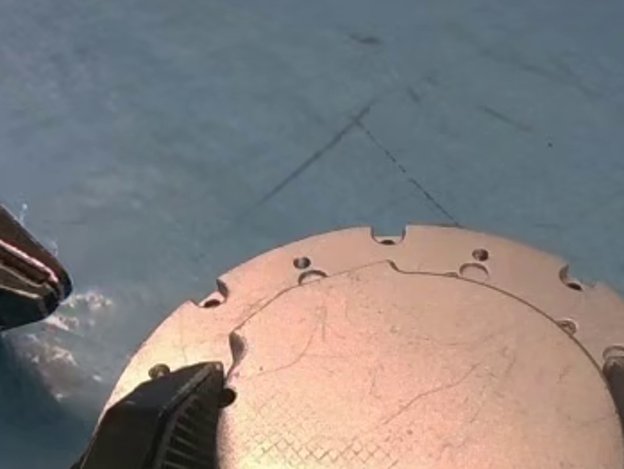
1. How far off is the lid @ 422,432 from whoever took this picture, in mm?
95
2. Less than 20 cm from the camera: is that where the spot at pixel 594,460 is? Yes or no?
Yes.
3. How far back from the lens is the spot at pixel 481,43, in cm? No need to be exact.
28
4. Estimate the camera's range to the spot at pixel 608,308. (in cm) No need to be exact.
12
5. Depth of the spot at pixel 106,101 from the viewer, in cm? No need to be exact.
26
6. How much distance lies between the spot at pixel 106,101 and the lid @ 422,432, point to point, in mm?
198
